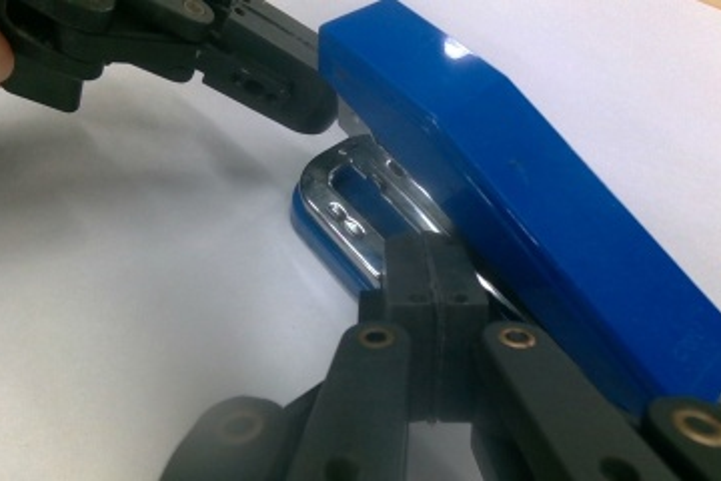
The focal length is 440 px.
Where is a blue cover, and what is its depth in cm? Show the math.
Location: (543, 223)
Edge pixels: (476, 252), (578, 159)
Span in the image = √((578 - 476)² + (252 - 159)²) = 138 px
Real span ≈ 2.8 cm
Depth = focal length × real span / span in the image = 440 × 2.8 / 138 = 8.9 cm
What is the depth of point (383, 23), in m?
0.100
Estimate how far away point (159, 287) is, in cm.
12.7
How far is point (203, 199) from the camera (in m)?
0.145
